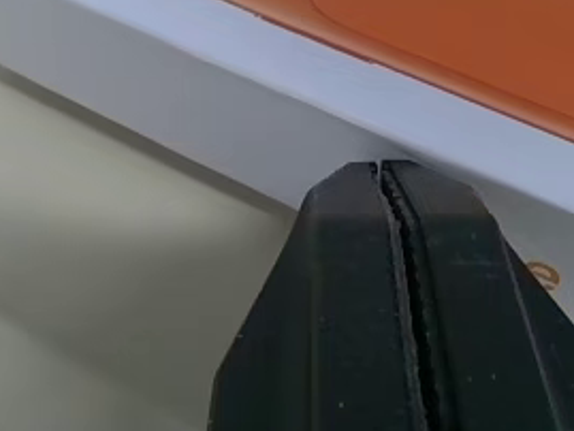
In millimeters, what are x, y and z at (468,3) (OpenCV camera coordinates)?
(23, -27, 104)

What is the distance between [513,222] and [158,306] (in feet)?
0.156

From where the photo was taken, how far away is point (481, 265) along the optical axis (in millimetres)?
73

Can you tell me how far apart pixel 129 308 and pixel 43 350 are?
12 mm

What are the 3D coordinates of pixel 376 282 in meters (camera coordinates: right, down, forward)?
(0.007, 0.005, 0.070)

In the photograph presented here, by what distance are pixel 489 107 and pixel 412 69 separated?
0.40 inches

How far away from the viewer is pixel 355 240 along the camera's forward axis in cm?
7.6

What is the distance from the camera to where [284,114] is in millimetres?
100

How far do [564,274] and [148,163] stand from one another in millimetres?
63

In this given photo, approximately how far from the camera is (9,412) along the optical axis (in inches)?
4.09

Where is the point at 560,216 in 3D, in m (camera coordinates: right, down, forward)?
(0.029, 0.000, 0.089)

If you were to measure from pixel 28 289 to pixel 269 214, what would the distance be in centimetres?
3.5

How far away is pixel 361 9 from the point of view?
4.07 inches

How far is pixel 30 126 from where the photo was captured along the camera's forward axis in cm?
13.2

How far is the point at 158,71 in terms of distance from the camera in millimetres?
107

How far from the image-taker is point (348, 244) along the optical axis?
7.6 cm

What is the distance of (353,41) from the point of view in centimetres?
10.0

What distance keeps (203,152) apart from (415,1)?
36 millimetres
